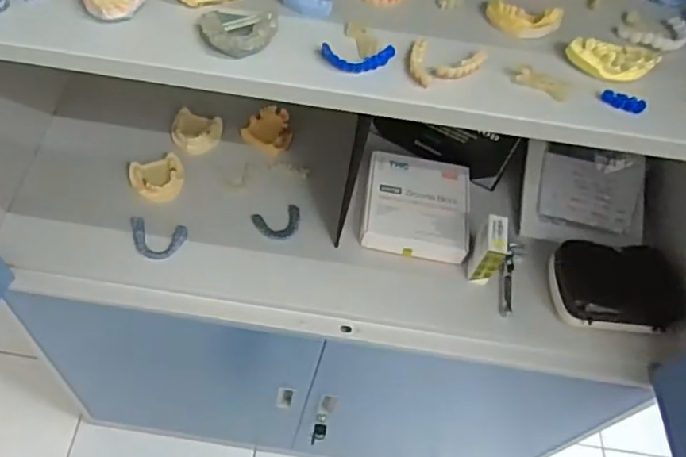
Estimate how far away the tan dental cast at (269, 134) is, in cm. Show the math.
Edges: (240, 131), (291, 131)
Real size: about 7.6 cm
Size in the image = 291 - 240 = 51 px
Focal length: about 620 px
Depth = focal length * real size / size in the image = 620 * 7.6 / 51 = 92.4 cm
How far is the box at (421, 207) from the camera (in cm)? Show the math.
Edges: (365, 199), (468, 216)
Real size: about 14.5 cm
Size in the image = sqrt((468 - 365)^2 + (216 - 199)^2) = 104 px
Depth = focal length * real size / size in the image = 620 * 14.5 / 104 = 86.4 cm
